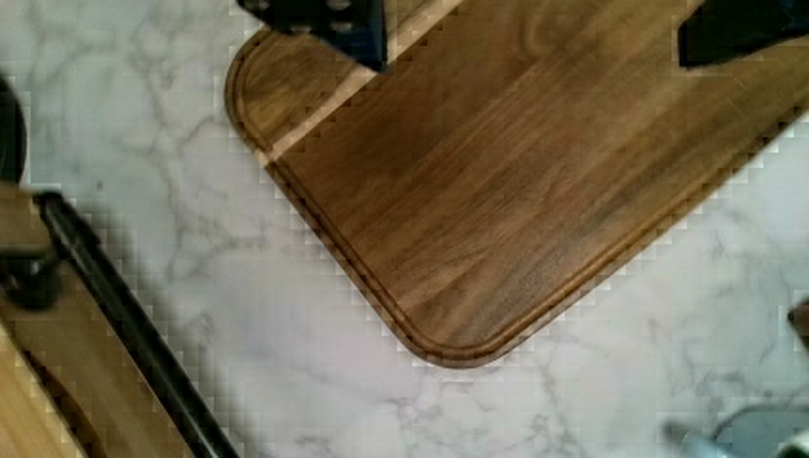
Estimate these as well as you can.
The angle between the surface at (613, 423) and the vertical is 90°.
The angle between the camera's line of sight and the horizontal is 81°.
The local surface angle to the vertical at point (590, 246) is 86°.
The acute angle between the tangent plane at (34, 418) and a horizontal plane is 5°.
